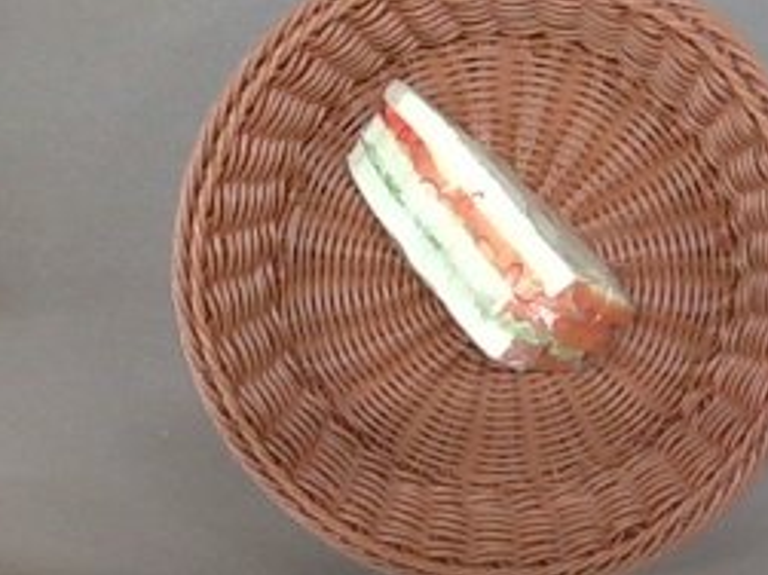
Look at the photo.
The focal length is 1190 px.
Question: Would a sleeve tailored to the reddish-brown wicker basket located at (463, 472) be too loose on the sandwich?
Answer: yes

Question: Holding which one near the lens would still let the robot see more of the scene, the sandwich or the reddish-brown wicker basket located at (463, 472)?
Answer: the sandwich

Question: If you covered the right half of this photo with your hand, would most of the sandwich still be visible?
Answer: no

